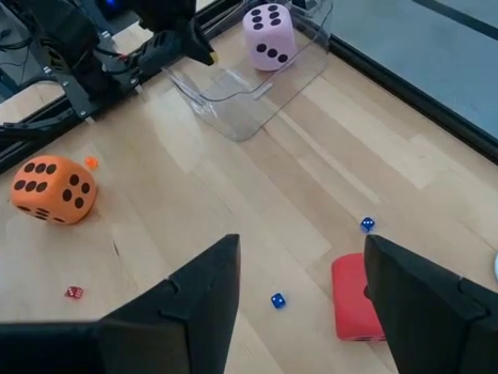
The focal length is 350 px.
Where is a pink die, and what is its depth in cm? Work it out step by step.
Position in the image: (268, 22)
Opposite edges: (246, 41), (294, 32)
Size in the image = sqrt((294 - 246)**2 + (41 - 32)**2) = 49 px
Actual size ~ 7.9 cm
Depth = focal length * actual size / size in the image = 350 * 7.9 / 49 = 56.4 cm
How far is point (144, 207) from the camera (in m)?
0.527
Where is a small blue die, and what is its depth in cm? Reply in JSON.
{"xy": [277, 298], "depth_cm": 41.8}
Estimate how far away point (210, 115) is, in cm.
58.2
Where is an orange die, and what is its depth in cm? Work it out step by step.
Position in the image: (54, 186)
Opposite edges: (39, 218), (69, 159)
Size in the image = sqrt((69 - 39)**2 + (218 - 159)**2) = 66 px
Actual size ~ 9.5 cm
Depth = focal length * actual size / size in the image = 350 * 9.5 / 66 = 50.4 cm
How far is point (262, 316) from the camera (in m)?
0.421
